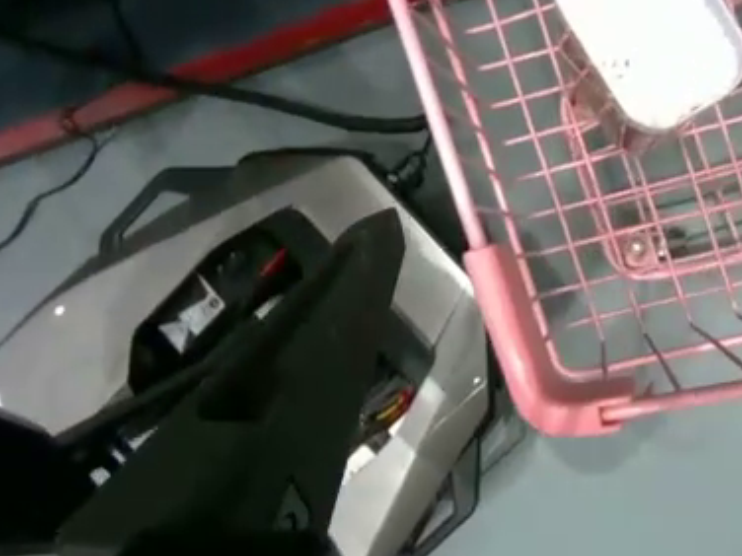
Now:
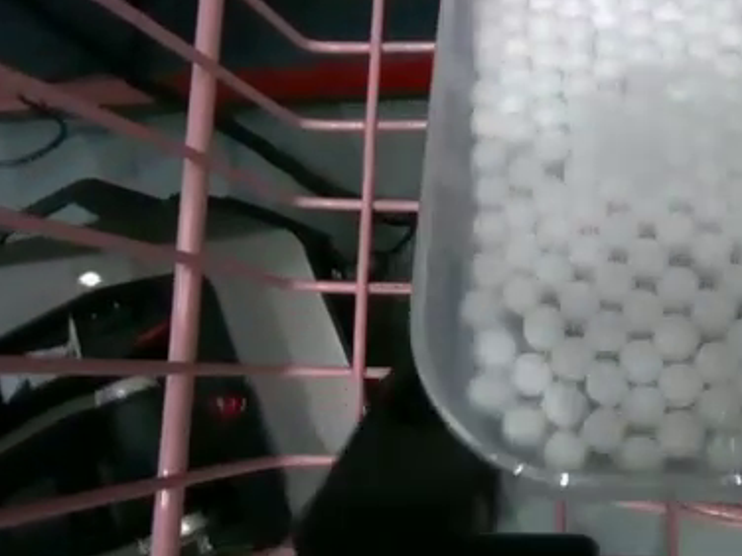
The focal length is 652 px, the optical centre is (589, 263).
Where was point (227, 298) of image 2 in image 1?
[319, 221]
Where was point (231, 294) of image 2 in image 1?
[322, 217]
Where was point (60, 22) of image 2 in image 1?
[53, 50]
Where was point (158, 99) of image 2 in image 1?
[178, 89]
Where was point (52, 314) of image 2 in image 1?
[187, 279]
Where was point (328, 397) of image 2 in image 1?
[425, 264]
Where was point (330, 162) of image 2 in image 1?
[343, 97]
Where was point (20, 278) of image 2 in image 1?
[154, 257]
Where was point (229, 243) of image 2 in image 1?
[309, 177]
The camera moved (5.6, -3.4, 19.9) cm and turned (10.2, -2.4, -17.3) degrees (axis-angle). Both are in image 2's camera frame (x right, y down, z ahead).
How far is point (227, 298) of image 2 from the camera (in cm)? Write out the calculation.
Same point in image 1: (319, 221)
Lens distortion: small
With the camera's turn undone = (319, 221) rotated by (-10.2, 2.4, 17.3) degrees = (359, 262)
Disparity in x = 359 - 227 = 132 px
Pixels from centre = 359 - 589 = -230 px
Depth = (focal length * move right - pixels from centre * move ahead) / disparity = (652 * 5.6 - (-230) * 19.9) / 132 = (3651.2 - (-4577)) / 132 = 8228.2 / 132 = 62.3 cm
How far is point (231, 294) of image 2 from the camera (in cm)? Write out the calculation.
Same point in image 1: (322, 217)
Lens distortion: small
With the camera's turn undone = (322, 217) rotated by (-10.2, 2.4, 17.3) degrees = (363, 260)
Disparity in x = 363 - 231 = 132 px
Pixels from centre = 363 - 589 = -226 px
Depth = (focal length * move right - pixels from centre * move ahead) / disparity = (652 * 5.6 - (-226) * 19.9) / 132 = (3651.2 - (-4497.4)) / 132 = 8148.6 / 132 = 61.7 cm
